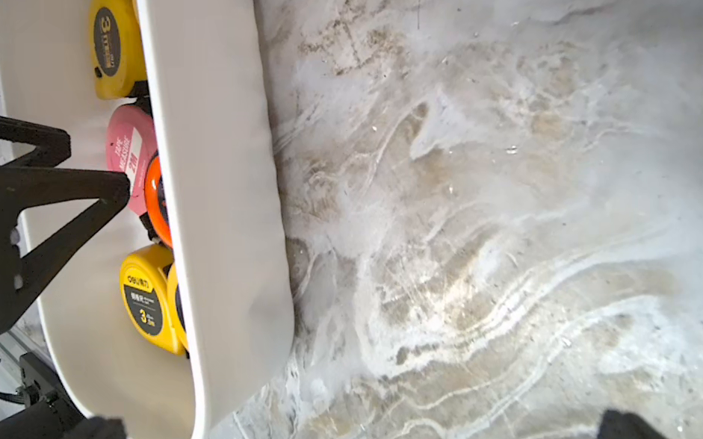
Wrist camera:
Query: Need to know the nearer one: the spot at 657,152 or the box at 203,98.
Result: The spot at 657,152 is the nearer one.
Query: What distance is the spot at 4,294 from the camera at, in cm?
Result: It's about 20.8 cm away.
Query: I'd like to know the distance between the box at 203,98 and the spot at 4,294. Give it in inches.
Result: About 4.2 in, straight-line.
